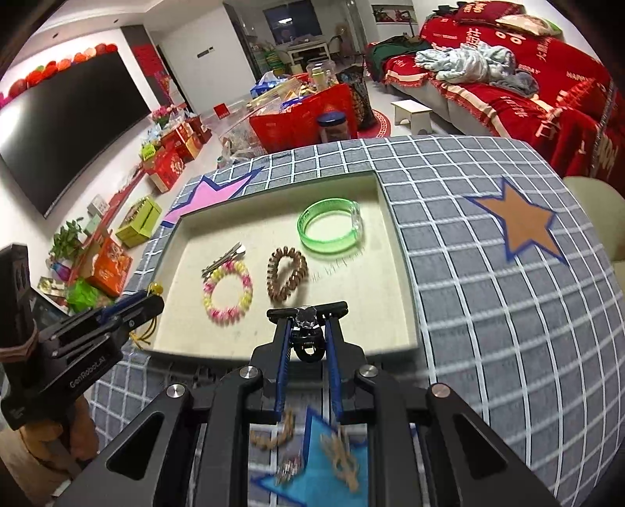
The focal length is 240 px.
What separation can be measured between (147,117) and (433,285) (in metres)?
3.307

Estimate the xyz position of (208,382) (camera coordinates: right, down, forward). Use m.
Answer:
(-0.094, 0.112, 0.200)

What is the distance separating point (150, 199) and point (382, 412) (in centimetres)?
204.7

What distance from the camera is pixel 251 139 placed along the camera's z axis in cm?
75.8

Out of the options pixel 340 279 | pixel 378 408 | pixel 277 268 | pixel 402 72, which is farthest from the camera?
pixel 402 72

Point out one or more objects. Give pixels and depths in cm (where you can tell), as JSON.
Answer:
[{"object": "silver hair clip", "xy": [223, 259], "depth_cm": 27.4}, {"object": "pink-yellow bead bracelet", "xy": [227, 293]}, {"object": "brown bead bracelet", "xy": [284, 279]}, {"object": "shallow beige tray", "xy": [183, 249], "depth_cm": 32.8}, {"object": "green bangle", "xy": [330, 226]}, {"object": "clear gem", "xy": [308, 316]}]

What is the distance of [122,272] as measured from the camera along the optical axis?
4.208 ft

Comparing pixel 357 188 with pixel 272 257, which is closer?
pixel 272 257

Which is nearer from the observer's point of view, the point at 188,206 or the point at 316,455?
the point at 316,455

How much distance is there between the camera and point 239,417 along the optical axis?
0.054 meters

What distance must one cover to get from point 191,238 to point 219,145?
237.8 centimetres

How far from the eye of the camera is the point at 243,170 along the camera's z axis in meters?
0.428

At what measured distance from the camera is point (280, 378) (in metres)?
0.073

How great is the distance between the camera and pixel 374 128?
803 millimetres

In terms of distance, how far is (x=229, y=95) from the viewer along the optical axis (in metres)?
3.506

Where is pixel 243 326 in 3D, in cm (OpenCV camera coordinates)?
(-6.1, 5.8, 22.6)

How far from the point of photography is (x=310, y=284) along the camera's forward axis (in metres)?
0.232

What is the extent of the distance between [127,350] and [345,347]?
31.9 cm
